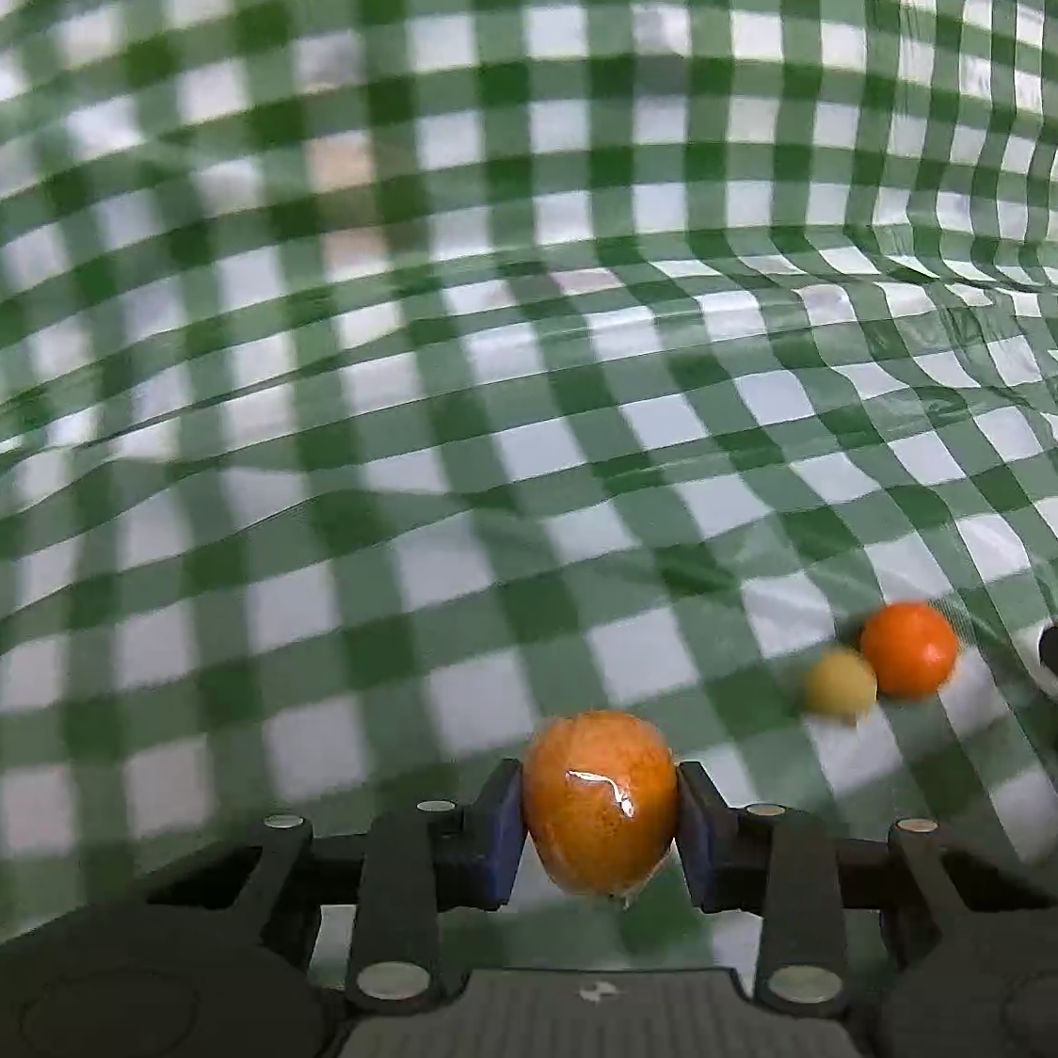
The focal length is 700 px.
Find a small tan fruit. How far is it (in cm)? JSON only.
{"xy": [840, 682], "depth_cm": 23.7}
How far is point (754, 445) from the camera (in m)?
0.315
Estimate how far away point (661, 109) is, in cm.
33.2
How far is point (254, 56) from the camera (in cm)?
23.4
